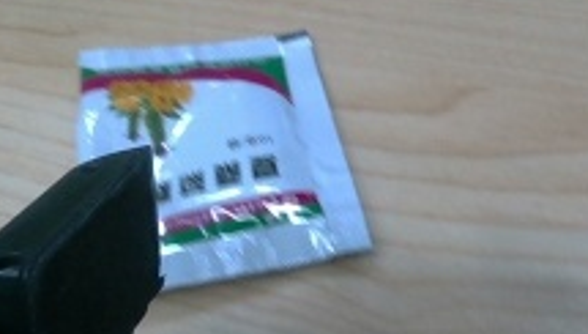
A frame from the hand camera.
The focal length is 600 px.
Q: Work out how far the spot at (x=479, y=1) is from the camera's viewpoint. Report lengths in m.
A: Close to 0.194m.
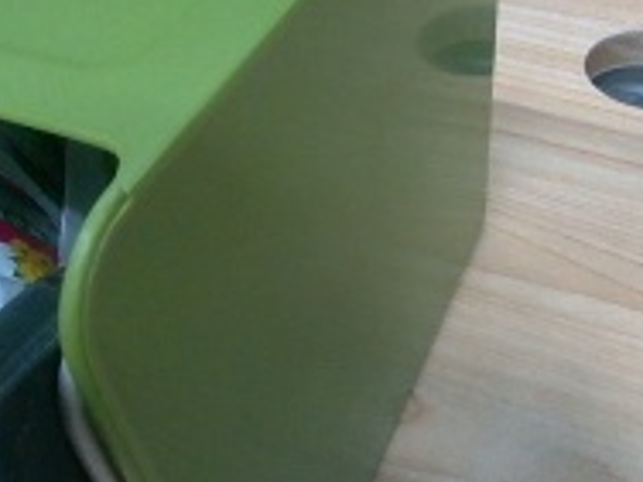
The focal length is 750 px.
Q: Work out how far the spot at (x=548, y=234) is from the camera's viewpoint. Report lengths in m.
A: Close to 0.225m.
